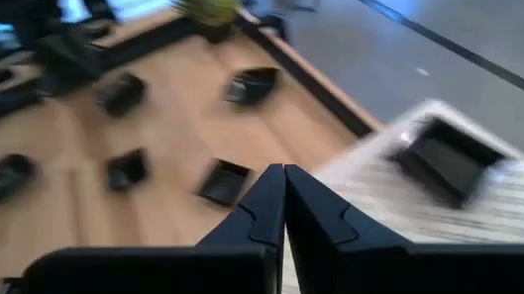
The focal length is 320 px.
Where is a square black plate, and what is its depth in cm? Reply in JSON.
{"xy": [223, 185], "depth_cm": 43.9}
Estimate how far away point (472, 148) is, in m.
0.235
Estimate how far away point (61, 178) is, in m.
0.500
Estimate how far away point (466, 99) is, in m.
1.565
